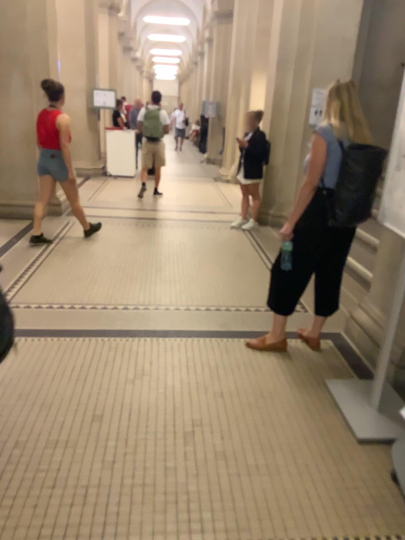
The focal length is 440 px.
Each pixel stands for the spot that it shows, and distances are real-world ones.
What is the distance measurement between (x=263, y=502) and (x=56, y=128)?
4040mm

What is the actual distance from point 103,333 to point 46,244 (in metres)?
2.08

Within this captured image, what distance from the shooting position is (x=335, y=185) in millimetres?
2535

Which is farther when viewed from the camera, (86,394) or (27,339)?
(27,339)

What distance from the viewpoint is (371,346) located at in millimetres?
2764

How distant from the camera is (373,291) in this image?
3416mm

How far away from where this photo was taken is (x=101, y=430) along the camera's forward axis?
6.84 feet

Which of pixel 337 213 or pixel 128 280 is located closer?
pixel 337 213

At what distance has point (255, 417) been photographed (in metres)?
2.23

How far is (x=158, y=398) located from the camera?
7.69 ft

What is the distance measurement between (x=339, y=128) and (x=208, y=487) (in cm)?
195

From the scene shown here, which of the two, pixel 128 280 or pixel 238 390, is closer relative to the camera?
pixel 238 390

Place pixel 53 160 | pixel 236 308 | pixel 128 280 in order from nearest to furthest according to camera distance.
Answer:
pixel 236 308 → pixel 128 280 → pixel 53 160

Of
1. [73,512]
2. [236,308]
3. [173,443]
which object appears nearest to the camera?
[73,512]

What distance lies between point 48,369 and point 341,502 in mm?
1656

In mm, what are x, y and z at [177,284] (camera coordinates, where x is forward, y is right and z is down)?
(3869, -213, 180)

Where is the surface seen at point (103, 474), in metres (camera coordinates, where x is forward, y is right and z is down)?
(1.83, -0.41, 0.87)

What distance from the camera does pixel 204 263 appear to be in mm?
4426

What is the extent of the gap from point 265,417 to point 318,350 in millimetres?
844

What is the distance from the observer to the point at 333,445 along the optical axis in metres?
2.08

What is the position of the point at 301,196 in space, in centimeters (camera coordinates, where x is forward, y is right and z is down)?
(263, 59, -40)

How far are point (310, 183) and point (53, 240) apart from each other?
3.19 m

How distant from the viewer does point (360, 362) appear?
2.75 meters
